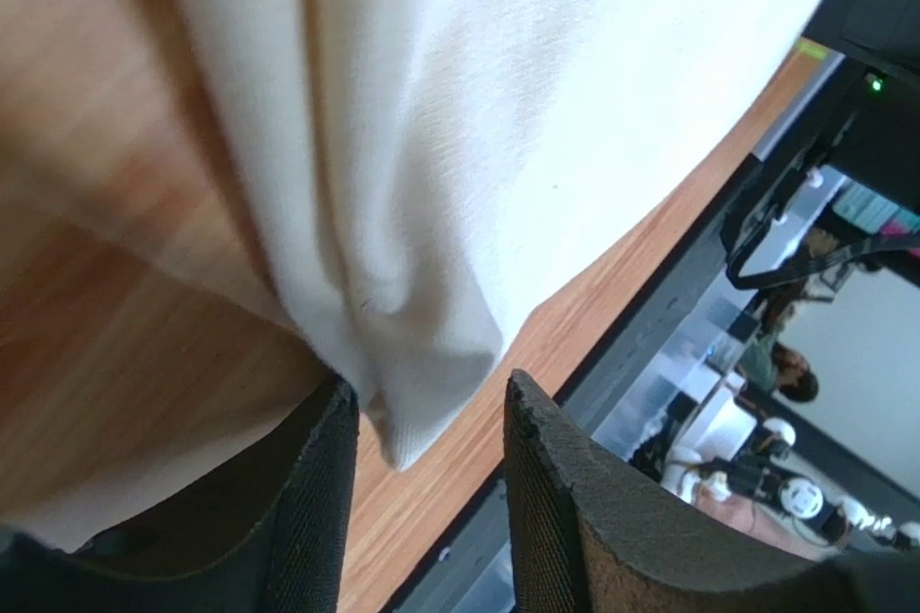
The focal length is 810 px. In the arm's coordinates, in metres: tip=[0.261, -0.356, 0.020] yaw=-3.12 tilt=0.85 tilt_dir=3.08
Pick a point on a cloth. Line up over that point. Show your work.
Cloth: at (499, 5)
Going straight down, the gripper lands at: (426, 385)
Offset right in the picture ~ 0.019 m
Offset up in the picture ~ 0.070 m
Picture right, in the arm's axes = (cos(yaw), sin(yaw)) = (cos(-3.12), sin(-3.12)) = (-1.000, -0.022)
Picture up, in the arm's axes = (-sin(yaw), cos(yaw)) = (0.022, -1.000)
Move = offset right * picture right + offset up * picture up = 0.019 * (-1.000, -0.022) + 0.070 * (0.022, -1.000) = (-0.017, -0.070) m
New position = tip + move = (0.261, -0.356) + (-0.017, -0.070) = (0.244, -0.426) m
Length of the move = sqrt((-0.017)**2 + (-0.070)**2) = 0.072 m
Lined up before the move (within 0.02 m)? 0.072 >= 0.02, so no
